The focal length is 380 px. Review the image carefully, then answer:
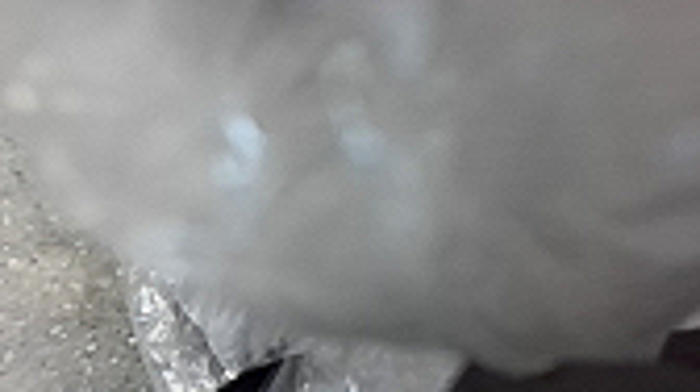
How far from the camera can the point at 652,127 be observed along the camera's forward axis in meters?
0.092

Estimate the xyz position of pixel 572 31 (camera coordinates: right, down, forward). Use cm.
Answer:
(5.5, -4.0, 9.2)

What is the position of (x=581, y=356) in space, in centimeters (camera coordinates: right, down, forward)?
(5.3, 3.7, 8.7)

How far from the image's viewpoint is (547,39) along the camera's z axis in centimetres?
9.2

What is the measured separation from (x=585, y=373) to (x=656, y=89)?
0.228 ft

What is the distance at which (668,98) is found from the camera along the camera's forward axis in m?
0.092

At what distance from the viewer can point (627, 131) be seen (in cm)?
9.2

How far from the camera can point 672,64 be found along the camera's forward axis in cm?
9.1

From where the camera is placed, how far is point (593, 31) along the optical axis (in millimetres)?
92

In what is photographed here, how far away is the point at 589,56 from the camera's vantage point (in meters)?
0.092

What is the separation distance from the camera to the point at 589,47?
3.65 inches

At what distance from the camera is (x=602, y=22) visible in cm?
9.1

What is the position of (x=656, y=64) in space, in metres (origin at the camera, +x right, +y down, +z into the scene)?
(0.074, -0.032, 0.091)
